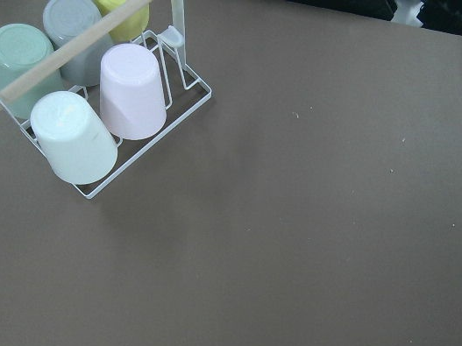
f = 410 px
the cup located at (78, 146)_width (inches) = 2.5
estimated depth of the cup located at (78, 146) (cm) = 40.4
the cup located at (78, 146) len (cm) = 10.2
